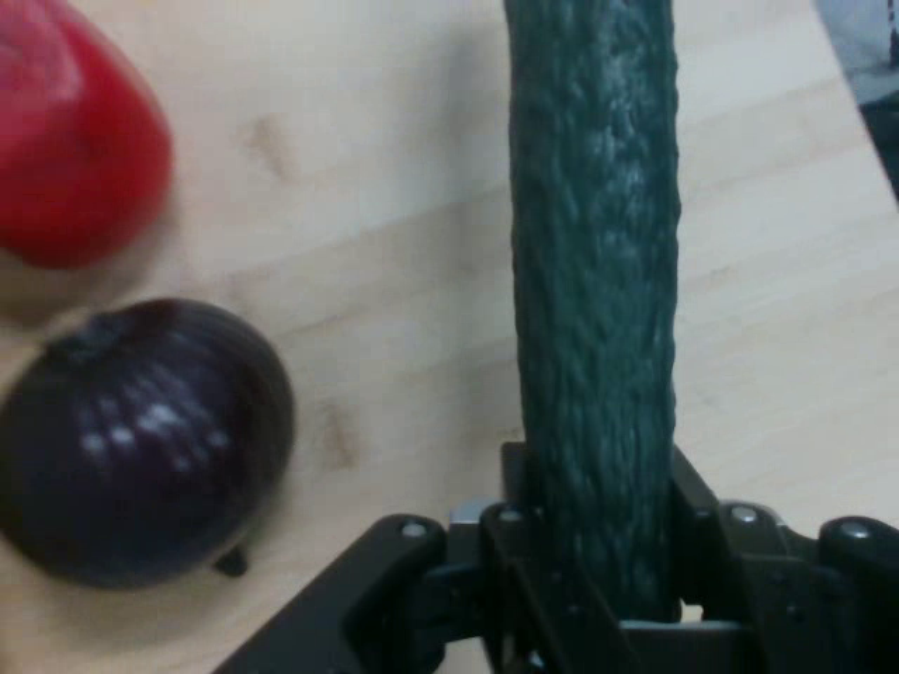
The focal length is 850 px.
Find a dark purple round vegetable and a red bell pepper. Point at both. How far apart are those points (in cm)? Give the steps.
Dark purple round vegetable: pixel (148, 427), depth ≈ 20.0 cm
Red bell pepper: pixel (86, 139), depth ≈ 22.7 cm
Difference across the image ≈ 7.8 cm
Depth difference = 22.7 - 20.0 = 2.7 cm
Total distance = sqrt(difference across the image^2 + depth difference^2) = sqrt(7.8^2 + 2.7^2) = 8.3 cm
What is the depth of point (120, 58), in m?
0.247
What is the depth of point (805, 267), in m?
0.275
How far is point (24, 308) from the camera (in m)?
0.273
